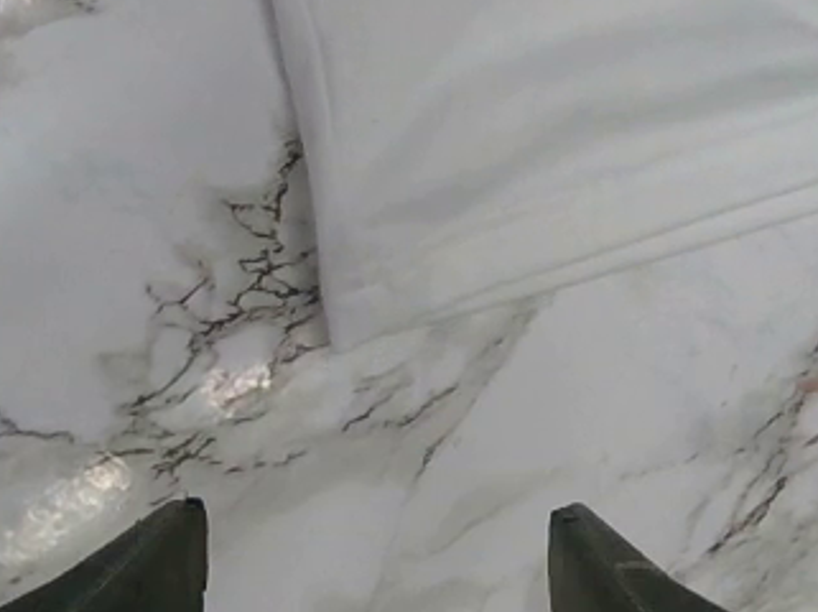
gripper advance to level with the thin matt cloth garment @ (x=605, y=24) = 125 millimeters
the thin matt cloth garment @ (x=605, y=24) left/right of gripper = right
